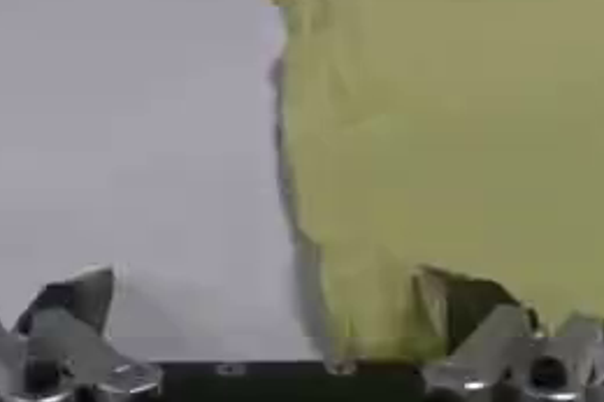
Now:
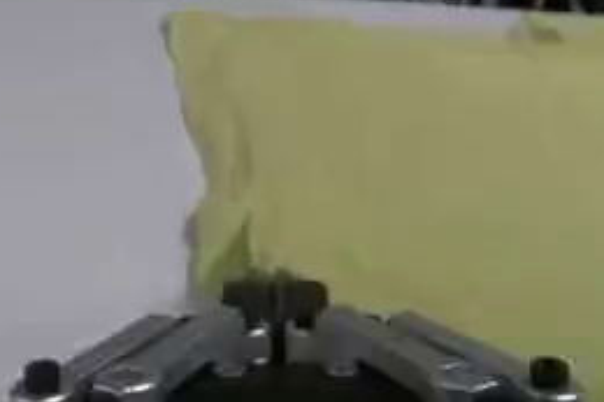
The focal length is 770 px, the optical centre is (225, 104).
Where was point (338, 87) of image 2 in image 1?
out of view
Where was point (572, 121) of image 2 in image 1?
out of view
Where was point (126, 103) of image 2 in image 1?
out of view
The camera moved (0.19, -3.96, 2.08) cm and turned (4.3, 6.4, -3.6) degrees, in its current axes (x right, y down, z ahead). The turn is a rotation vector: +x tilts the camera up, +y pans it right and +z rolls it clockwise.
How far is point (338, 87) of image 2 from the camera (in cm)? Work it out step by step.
Same point in image 1: out of view, so can't triangulate
Depth by eye ≈ 46.4 cm
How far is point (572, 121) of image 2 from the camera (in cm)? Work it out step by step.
Same point in image 1: out of view, so can't triangulate
Depth by eye ≈ 45.5 cm
